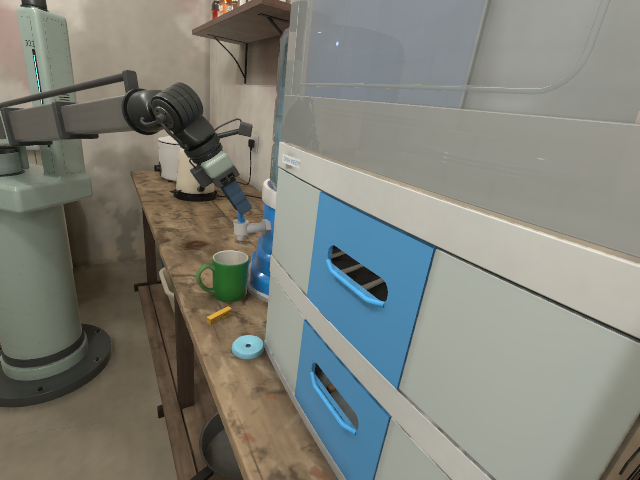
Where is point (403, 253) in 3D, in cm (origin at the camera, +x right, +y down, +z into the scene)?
(7.2, 1.2, 29.4)

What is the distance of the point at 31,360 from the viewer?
4.446ft

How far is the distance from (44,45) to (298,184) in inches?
44.94

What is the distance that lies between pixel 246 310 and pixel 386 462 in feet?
1.520

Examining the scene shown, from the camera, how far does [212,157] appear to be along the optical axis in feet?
2.059

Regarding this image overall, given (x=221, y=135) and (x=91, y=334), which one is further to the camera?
(x=91, y=334)

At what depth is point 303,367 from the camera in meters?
0.480

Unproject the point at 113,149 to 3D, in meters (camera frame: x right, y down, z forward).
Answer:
(-1.334, -0.584, 2.193)

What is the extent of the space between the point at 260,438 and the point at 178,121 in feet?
1.669

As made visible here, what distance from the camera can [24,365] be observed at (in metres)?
1.354

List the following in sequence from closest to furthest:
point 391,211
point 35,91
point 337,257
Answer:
point 391,211 < point 337,257 < point 35,91

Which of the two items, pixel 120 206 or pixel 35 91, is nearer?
pixel 35 91

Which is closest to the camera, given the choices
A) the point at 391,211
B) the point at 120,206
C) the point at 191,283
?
the point at 391,211

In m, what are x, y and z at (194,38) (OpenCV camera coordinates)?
(-0.812, -1.304, 2.198)

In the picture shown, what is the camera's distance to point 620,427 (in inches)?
7.25

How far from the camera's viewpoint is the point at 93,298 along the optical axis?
6.612 ft

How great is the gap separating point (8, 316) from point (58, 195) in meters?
0.525

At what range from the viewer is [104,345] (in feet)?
5.270

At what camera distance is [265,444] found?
0.458 metres

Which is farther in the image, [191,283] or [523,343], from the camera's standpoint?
[191,283]

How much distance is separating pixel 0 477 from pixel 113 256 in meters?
1.566

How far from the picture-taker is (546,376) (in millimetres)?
211

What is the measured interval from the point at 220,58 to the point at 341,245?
2.161m
